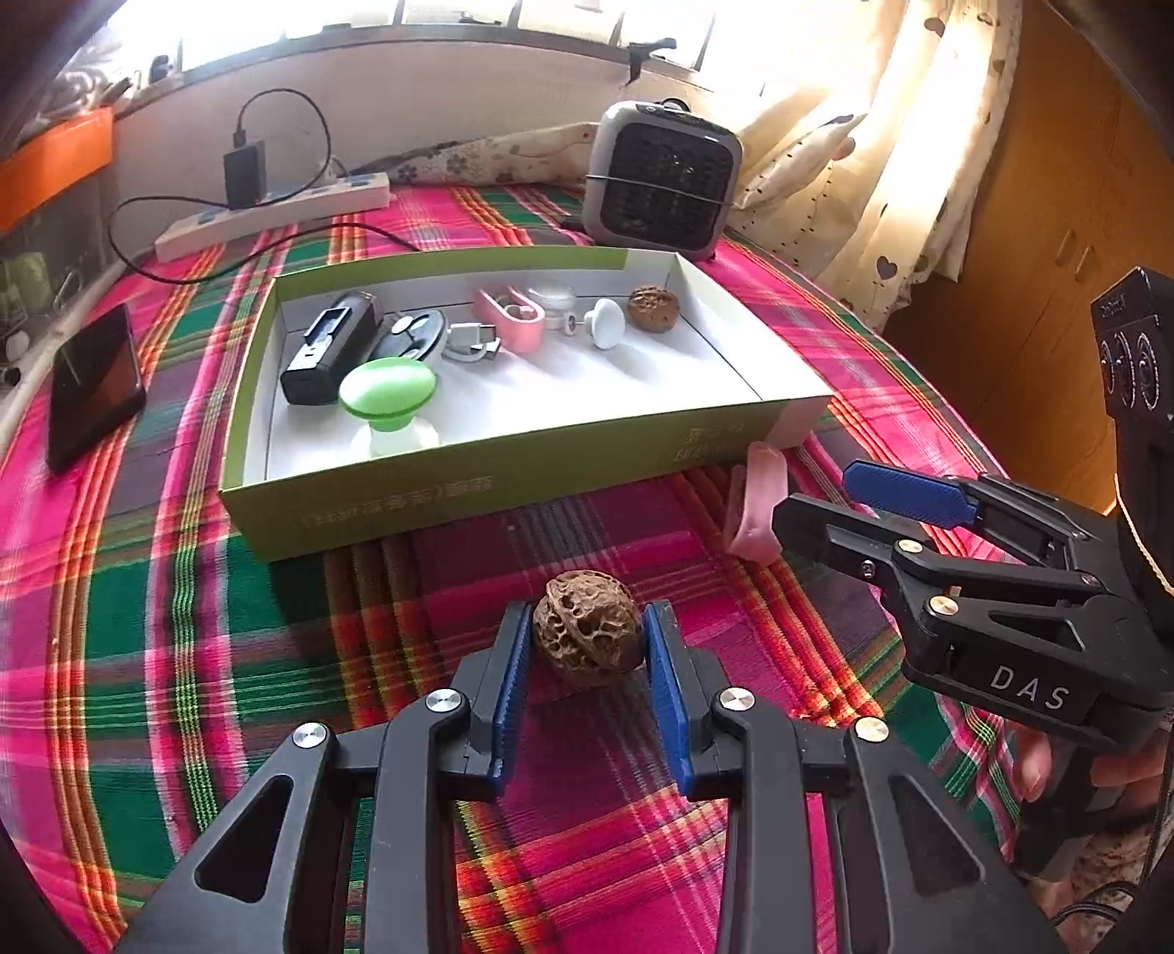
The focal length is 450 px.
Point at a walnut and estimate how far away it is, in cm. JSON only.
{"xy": [588, 630], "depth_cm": 10.8}
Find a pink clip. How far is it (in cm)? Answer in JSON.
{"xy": [519, 323], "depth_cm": 19.8}
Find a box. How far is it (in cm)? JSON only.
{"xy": [605, 439], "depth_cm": 14.2}
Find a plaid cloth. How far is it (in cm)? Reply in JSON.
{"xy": [585, 866], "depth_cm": 8.8}
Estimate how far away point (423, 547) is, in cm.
13.8
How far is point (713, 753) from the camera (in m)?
0.068
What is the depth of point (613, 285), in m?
0.260
